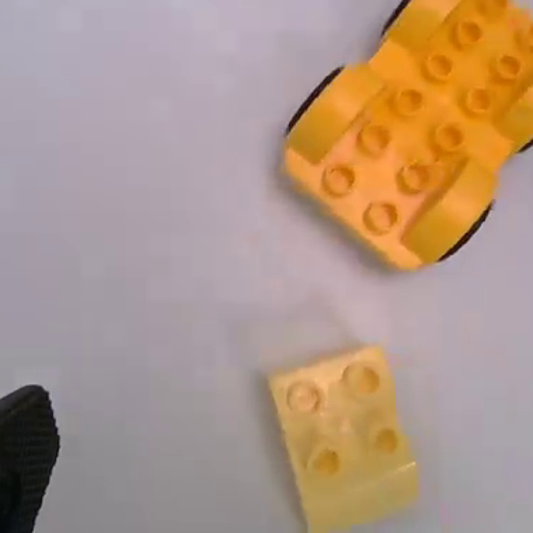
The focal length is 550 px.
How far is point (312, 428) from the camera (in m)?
0.145
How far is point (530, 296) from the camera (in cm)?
18.2
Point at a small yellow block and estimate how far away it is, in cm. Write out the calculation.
Location: (344, 438)
Opposite edges: (289, 456), (398, 426)
Size in the image = √((398 − 289)² + (456 − 426)²) = 113 px
Real size ≈ 3.0 cm
Distance = focal length × real size / size in the image = 550 × 3.0 / 113 = 14.6 cm
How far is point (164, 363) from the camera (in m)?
0.157
